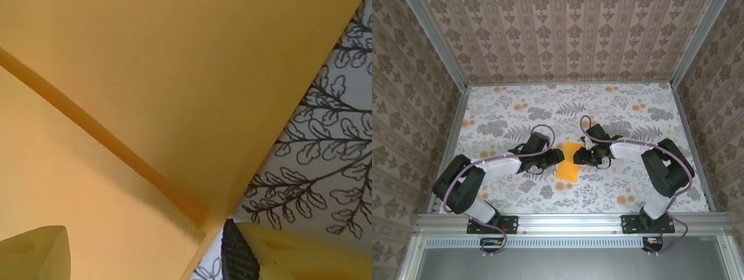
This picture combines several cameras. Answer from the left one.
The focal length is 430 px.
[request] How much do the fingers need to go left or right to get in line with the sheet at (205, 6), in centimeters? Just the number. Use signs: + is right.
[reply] +1.2
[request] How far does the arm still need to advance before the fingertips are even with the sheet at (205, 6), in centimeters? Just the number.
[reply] 1.7
